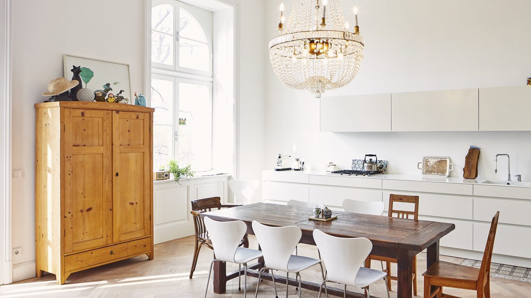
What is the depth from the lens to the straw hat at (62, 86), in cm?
400.8
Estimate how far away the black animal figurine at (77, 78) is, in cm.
426.6
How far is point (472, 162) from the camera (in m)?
5.172
